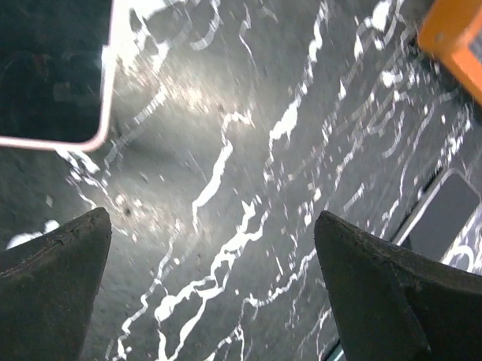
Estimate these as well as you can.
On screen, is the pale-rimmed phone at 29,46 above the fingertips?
yes

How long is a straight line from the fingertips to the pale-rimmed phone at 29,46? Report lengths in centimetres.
about 12.5 centimeters

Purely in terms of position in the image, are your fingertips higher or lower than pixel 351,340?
higher

